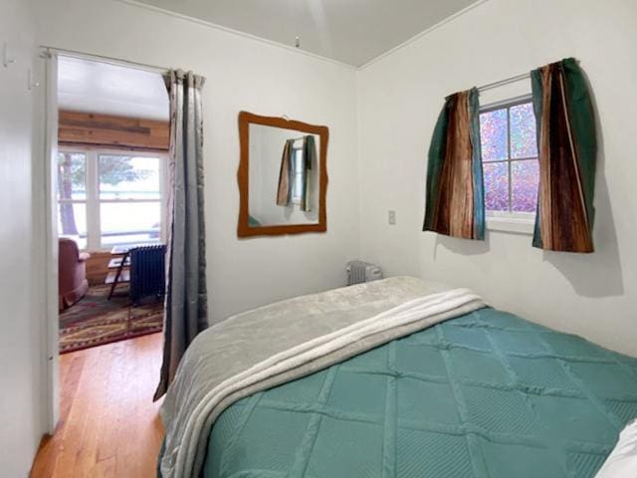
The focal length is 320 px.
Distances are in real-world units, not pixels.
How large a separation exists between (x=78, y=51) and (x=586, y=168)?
2.62 meters

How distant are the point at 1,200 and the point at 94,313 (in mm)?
3032

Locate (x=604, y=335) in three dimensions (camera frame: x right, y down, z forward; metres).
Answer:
(1.32, 0.44, 1.50)

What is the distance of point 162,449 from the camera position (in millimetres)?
1256

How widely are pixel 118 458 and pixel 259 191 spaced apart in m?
1.73

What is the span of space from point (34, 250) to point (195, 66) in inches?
55.6

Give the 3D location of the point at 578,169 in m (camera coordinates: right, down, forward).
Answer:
(1.17, -0.31, 1.45)

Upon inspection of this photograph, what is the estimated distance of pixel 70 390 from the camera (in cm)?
219

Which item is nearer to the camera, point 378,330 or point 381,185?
point 378,330

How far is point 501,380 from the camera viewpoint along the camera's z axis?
105 centimetres

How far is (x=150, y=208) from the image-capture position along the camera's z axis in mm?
5168

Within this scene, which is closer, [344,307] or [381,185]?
[344,307]

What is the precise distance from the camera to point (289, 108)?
97.9 inches

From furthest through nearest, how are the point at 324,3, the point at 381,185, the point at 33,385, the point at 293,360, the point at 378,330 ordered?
the point at 381,185 > the point at 324,3 > the point at 33,385 > the point at 378,330 > the point at 293,360

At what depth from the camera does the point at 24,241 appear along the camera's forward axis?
1459 mm

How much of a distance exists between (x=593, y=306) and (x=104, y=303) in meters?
4.70

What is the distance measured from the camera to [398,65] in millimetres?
2461

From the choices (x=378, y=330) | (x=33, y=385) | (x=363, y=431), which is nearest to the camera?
(x=363, y=431)

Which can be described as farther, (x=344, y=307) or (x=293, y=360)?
(x=344, y=307)

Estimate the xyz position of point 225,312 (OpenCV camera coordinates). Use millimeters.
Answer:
(-659, 518, 2291)

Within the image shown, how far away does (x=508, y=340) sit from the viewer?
1341mm

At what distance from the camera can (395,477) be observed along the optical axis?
69cm

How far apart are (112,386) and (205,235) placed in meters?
1.26
